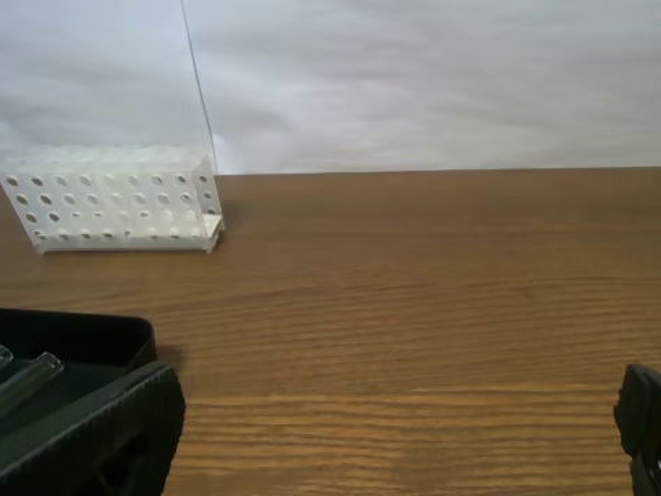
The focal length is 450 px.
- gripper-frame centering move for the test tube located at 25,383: left 26.2 cm, then down 15.3 cm
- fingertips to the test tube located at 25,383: 33.9 cm
